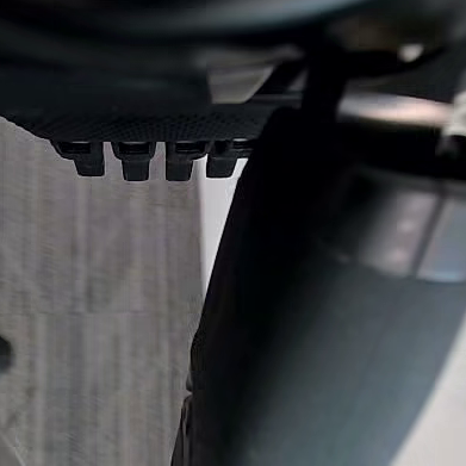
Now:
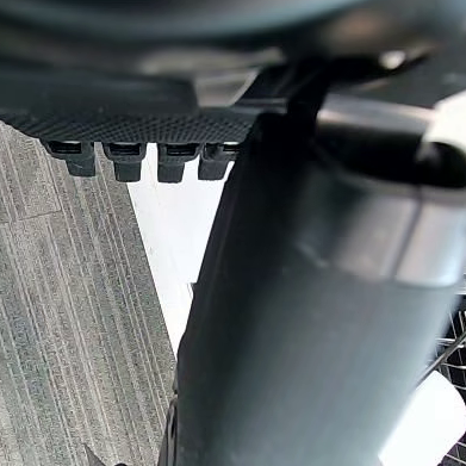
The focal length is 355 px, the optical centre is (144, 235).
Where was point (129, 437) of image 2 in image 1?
out of view
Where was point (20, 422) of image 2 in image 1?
out of view
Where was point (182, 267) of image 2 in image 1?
hidden
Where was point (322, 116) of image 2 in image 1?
moved
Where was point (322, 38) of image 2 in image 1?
on the gripper
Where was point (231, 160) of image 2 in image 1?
on the gripper
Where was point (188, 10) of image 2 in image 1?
moved
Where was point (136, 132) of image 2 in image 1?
on the gripper
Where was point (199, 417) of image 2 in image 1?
on the gripper
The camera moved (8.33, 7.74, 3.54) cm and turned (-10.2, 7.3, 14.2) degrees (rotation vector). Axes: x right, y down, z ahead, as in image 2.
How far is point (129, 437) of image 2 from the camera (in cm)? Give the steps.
Same point in image 1: out of view, so can't triangulate
Depth: about 71.1 cm
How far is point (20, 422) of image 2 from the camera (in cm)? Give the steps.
Same point in image 1: out of view, so can't triangulate
Depth: about 60.6 cm
